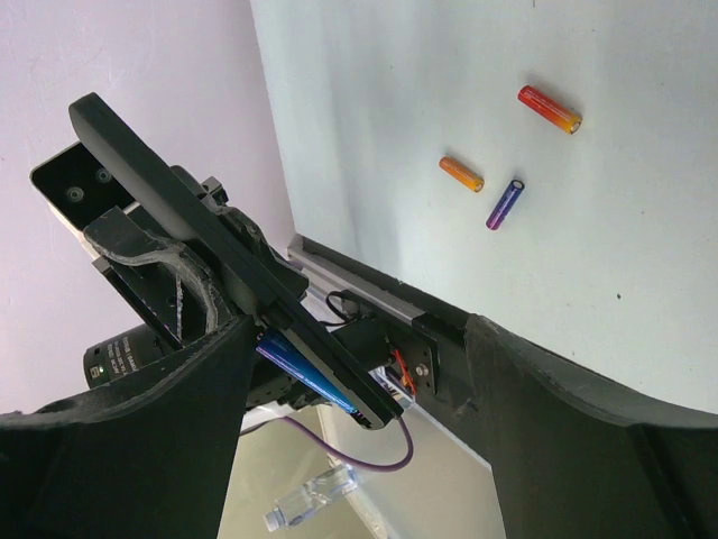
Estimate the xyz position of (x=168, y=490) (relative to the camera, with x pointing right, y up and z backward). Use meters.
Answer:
(-0.038, -0.042, -0.084)

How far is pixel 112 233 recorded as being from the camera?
209 mm

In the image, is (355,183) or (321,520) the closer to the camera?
(355,183)

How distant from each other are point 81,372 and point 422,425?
0.521 metres

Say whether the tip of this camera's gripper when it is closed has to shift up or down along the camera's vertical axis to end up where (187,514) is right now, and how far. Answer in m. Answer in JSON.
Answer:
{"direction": "down", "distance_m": 0.035}

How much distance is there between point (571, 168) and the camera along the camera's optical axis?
0.266 metres

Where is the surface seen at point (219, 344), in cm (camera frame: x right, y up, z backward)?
(-3.7, -1.8, -11.2)

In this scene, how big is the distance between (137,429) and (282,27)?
58.0 cm

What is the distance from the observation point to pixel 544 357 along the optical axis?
3.96 inches

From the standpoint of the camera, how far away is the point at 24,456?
0.162 feet

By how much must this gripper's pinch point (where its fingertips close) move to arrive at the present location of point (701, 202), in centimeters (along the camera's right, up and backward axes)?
(16.7, 5.1, -6.3)

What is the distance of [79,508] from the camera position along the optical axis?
6.2cm

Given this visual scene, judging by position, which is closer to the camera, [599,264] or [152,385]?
[152,385]

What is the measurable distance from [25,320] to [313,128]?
1.596 feet

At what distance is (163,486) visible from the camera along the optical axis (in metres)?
0.081

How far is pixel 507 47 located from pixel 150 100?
20.62 inches

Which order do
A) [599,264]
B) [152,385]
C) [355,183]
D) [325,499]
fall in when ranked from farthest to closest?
[325,499], [355,183], [599,264], [152,385]

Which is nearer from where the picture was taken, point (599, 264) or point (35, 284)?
point (599, 264)

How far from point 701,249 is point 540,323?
12.7 centimetres

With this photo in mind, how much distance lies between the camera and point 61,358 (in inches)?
25.45

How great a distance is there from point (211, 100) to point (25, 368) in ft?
1.562

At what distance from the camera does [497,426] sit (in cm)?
11.4

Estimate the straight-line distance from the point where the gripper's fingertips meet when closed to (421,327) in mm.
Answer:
325

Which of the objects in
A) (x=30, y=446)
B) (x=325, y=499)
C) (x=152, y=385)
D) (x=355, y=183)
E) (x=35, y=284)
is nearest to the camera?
(x=30, y=446)

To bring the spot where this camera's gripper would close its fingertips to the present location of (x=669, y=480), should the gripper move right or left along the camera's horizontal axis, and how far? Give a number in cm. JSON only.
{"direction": "right", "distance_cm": 4.0}

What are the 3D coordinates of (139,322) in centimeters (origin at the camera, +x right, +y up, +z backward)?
(-35.2, -7.9, -68.4)

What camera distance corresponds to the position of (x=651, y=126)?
221mm
